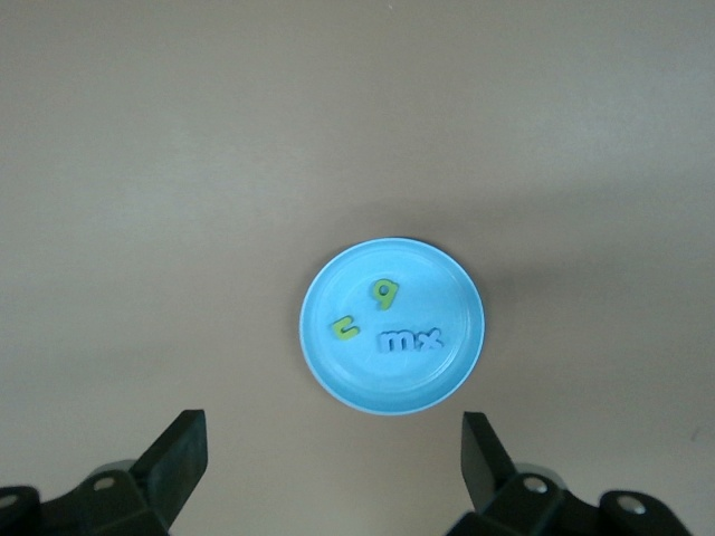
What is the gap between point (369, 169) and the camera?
468 millimetres

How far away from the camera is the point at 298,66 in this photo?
449 millimetres

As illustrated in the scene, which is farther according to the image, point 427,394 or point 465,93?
point 427,394

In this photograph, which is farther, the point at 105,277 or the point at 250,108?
the point at 105,277

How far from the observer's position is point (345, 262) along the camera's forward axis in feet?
1.553

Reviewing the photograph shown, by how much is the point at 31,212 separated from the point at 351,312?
37.3 centimetres

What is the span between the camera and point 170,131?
0.462 metres

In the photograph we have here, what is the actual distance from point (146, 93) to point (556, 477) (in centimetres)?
64.5

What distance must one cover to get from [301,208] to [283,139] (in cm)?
7.6

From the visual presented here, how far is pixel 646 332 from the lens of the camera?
496 millimetres

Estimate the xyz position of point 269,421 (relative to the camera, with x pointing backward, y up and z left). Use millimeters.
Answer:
(-520, -179, 110)

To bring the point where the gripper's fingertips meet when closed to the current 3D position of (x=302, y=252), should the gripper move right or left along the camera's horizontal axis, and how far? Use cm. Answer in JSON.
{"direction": "left", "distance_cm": 5.5}

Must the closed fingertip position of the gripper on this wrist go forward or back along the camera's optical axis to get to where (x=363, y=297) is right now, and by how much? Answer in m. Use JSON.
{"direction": "forward", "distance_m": 0.323}

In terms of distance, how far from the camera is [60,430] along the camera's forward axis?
525 mm

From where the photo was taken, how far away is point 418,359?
1.637 feet

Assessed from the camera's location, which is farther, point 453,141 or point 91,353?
point 91,353

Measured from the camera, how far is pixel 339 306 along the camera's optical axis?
1.604 ft

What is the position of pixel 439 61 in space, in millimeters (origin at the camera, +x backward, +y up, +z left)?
(-446, 219, -81)

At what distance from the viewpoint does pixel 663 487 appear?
1.731ft

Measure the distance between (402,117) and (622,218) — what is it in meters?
0.266

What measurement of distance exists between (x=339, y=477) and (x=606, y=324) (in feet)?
1.203

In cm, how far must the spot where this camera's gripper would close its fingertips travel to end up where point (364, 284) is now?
32.4

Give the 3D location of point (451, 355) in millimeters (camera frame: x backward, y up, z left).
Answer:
(-492, -94, -103)

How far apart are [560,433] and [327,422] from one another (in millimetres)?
280

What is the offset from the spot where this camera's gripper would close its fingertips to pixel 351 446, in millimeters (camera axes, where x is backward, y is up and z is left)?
(-361, -148, 1)
